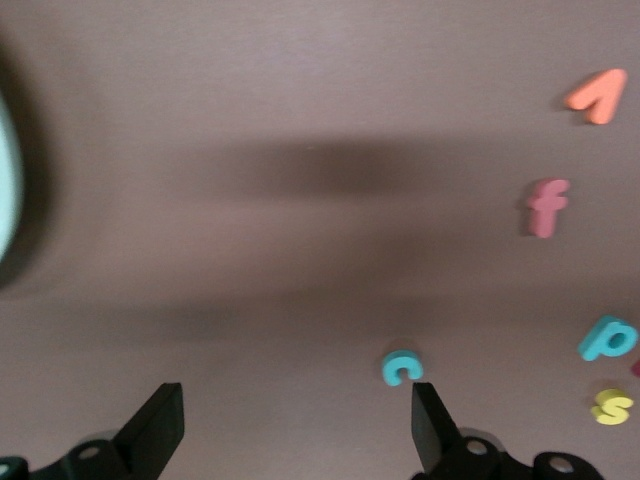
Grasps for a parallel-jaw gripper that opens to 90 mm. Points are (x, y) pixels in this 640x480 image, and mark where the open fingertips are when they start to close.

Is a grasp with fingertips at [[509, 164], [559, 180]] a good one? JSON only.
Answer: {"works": false, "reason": "finger_hits_object"}

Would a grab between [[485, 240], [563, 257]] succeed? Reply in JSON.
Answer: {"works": false, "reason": "misses"}

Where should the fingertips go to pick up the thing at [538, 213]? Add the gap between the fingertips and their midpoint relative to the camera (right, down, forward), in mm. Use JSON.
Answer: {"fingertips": [[516, 198], [568, 216]], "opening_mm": 33, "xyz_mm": [122, -21, 214]}

